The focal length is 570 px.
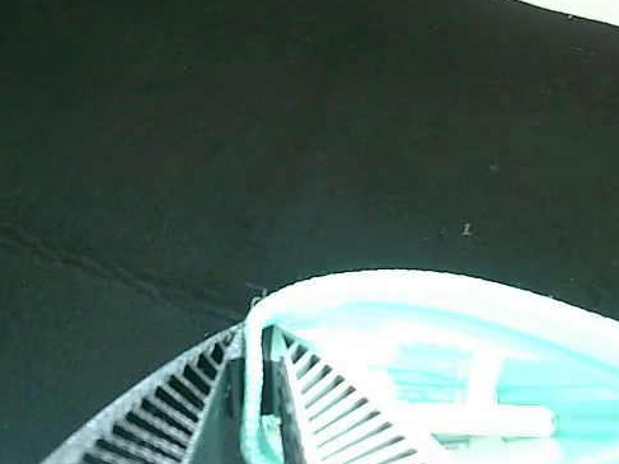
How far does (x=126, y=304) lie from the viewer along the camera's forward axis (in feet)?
0.972

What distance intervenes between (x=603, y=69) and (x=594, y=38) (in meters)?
0.022

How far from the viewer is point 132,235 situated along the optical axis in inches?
12.20

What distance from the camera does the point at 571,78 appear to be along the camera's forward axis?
0.340 meters

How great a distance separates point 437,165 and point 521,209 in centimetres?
5.0

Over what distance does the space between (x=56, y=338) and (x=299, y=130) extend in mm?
172

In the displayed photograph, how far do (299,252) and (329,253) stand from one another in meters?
0.016

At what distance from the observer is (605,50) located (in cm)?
34.6

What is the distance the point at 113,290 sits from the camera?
0.980 feet

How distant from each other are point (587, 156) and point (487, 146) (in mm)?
54

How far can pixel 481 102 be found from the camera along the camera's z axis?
0.336 metres

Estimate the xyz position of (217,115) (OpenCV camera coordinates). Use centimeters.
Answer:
(-5.3, -6.7, 33.6)

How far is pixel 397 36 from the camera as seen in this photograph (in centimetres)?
35.3

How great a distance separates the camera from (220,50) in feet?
1.154

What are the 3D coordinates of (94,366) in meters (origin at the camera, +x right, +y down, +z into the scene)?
(-0.108, 0.068, 0.285)

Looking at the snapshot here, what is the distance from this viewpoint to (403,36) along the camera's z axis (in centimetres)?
35.3

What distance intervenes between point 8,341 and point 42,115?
132 millimetres

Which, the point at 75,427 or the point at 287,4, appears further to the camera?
the point at 287,4

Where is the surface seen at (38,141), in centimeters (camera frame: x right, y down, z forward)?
(-15.4, -5.1, 33.1)
